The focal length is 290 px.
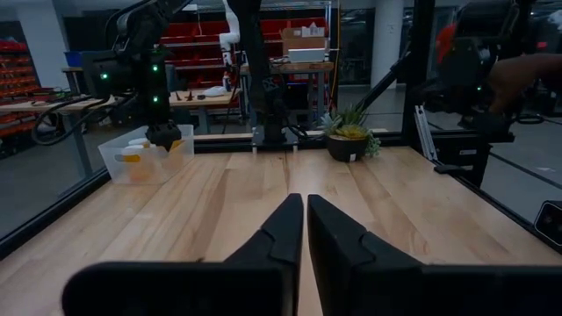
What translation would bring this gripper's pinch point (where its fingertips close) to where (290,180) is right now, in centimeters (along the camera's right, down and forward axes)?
(0.4, 2.2, 47.4)

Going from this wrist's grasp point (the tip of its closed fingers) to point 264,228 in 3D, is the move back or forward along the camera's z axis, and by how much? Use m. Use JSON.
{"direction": "back", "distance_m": 0.034}

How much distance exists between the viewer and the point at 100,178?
1.967ft

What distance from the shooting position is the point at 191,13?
11.133 feet

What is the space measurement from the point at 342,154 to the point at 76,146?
91.02 inches

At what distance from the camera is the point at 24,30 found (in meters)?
3.446

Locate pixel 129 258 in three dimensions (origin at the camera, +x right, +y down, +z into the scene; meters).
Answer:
(-0.203, 0.130, 0.372)

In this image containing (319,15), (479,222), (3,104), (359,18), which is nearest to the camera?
(479,222)

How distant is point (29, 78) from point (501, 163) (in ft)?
16.866

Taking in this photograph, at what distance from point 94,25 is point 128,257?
4282 mm

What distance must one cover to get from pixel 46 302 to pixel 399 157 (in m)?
0.674

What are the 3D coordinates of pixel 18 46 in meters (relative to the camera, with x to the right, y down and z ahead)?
(-3.125, -1.338, 3.331)

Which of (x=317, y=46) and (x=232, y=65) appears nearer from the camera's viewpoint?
(x=232, y=65)

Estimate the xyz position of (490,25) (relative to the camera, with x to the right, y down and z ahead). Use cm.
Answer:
(30.2, -19.7, 41.0)

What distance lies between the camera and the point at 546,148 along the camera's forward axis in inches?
109.14

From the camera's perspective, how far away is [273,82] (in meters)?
0.706

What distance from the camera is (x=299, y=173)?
0.616 meters

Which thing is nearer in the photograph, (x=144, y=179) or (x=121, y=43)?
(x=121, y=43)

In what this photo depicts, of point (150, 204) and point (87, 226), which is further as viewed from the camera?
point (150, 204)

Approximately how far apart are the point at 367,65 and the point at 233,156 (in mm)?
4378

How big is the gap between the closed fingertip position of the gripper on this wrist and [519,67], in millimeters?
419

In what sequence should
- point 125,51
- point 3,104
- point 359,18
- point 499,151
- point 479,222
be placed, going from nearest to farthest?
point 479,222
point 125,51
point 3,104
point 499,151
point 359,18

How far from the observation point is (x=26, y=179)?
99.83 inches

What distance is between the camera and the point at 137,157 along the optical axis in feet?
1.873

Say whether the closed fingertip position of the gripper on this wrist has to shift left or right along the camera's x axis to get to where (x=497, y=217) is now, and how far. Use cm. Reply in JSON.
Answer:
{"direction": "right", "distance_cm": 31.7}

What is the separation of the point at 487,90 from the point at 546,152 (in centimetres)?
318.1

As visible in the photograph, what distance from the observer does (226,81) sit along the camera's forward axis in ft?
7.578
